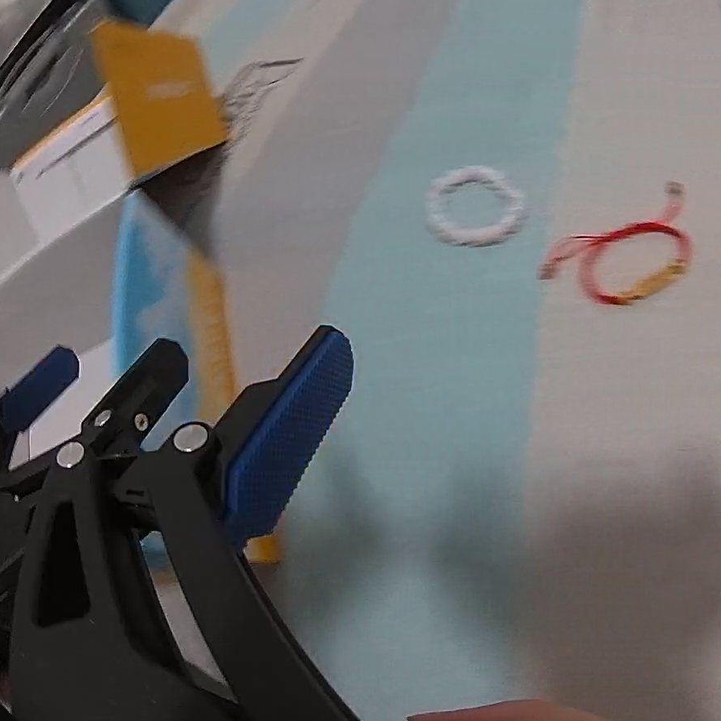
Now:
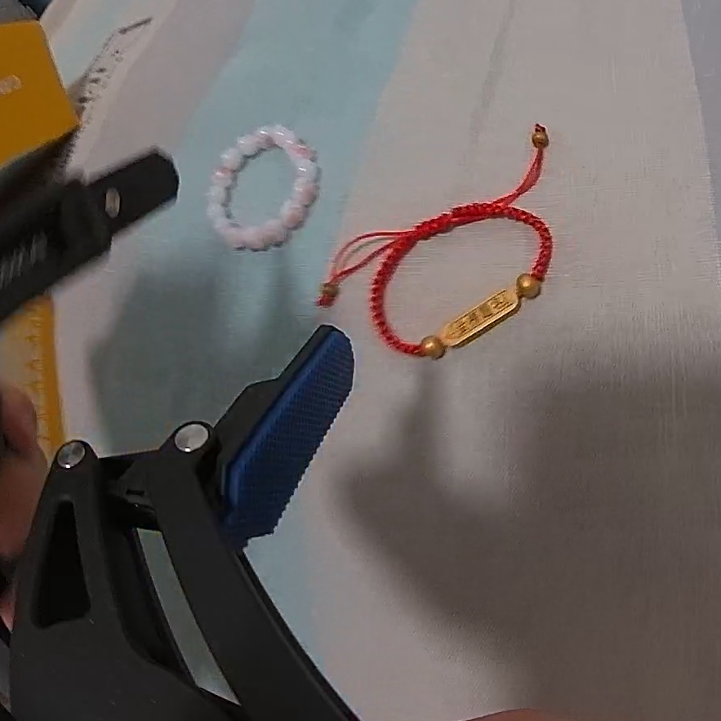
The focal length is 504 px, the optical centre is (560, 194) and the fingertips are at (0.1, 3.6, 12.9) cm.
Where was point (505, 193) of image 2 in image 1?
[658, 216]
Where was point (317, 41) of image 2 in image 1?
[495, 108]
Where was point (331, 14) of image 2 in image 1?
[501, 89]
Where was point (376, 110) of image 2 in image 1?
[559, 163]
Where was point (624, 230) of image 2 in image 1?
out of view
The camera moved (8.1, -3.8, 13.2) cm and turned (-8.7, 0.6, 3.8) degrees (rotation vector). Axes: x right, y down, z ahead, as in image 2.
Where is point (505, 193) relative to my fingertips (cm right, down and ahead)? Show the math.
Same point in image 1: (658, 216)
Lens distortion: small
With the camera's turn undone = (658, 216) rotated by (8.7, -0.6, -3.8) degrees = (652, 133)
Disparity in x = 652 − 505 = 147 px
Pixels from centre = 652 − 560 = 92 px
Depth = (focal length × move right − pixels from centre × move ahead) / disparity = (504 × 8.1 − 92 × 13.2) / 147 = (4082.4 − 1214.4) / 147 = 2868 / 147 = 19.5 cm
Right of the camera = (x − centre x) × depth / focal length = (505 − 560) × 19.5 / 504 = -2.1 cm
Down from the camera = (y − centre y) × depth / focal length = (193 − 194) × 19.5 / 504 = 0.0 cm
From the fingertips = (right, down, depth) − fingertips = (-2.1, 0.0, 19.5) − (0.1, 3.6, 12.9) = (-2.2, -3.6, 6.6) cm
Would the fingertips close on that exact spot? no
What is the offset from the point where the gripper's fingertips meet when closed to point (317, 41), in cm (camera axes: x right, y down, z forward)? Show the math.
Same point in image 1: (495, 108)
Lens distortion: too large to triangulate
Depth ≈ 26.6 cm
Right of the camera ≈ -14.5 cm
Down from the camera ≈ -9.2 cm
From the fingertips = (right, down, depth) − fingertips = (-14.5, -9.2, 26.6) − (0.1, 3.6, 12.9) = (-14.6, -12.8, 13.7) cm
Would the fingertips close on that exact spot? no
